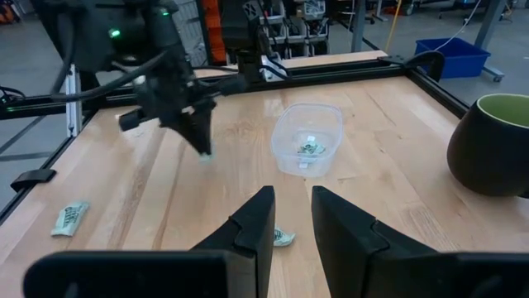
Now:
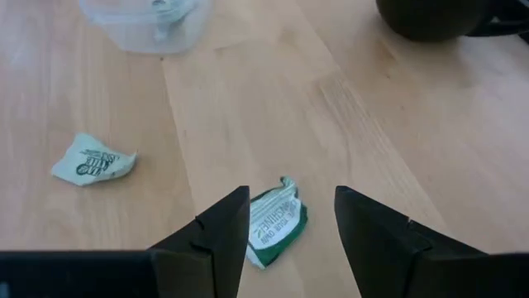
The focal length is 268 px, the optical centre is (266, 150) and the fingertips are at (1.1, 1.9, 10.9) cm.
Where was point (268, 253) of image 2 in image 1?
out of view
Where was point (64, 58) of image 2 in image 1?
[247, 169]
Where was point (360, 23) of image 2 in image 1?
[438, 176]
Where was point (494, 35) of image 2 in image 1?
out of view
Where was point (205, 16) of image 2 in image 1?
[332, 159]
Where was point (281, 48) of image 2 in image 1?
[381, 184]
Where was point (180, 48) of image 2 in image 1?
[316, 175]
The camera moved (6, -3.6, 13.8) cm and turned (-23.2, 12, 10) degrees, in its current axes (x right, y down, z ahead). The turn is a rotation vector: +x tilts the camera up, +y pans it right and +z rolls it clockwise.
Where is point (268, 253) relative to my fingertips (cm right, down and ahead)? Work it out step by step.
In image 1: out of view, so can't triangulate
Estimated depth ≈ 15.1 cm
Right of the camera = (x - centre x) · depth / focal length = (268 - 266) · 15.1 / 268 = 0.1 cm
Down from the camera = (y - centre y) · depth / focal length = (253 - 150) · 15.1 / 268 = 5.8 cm
Offset = (right, down, depth) - fingertips = (0.1, 5.8, 15.1) - (1.1, 1.9, 10.9) = (-1.0, 3.9, 4.2) cm
Is that point where the fingertips would close? no
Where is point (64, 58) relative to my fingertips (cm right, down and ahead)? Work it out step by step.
In image 1: (247, 169)
Lens distortion: small
With the camera's turn undone = (247, 169) rotated by (23.2, -12, -10) degrees = (180, 64)
Disparity in x = 180 - 64 = 116 px
Pixels from centre = 180 - 266 = -86 px
Depth = (focal length · move right - pixels from centre · move ahead) / disparity = (268 · 6 - (-86) · 13.8) / 116 = (1608 - (-1186.8)) / 116 = 2794.8 / 116 = 24.1 cm
Right of the camera ≈ -18.4 cm
Down from the camera ≈ -8.4 cm
Offset = (right, down, depth) - fingertips = (-18.4, -8.4, 24.1) - (1.1, 1.9, 10.9) = (-19.5, -10.3, 13.2) cm
Is that point where the fingertips would close? no
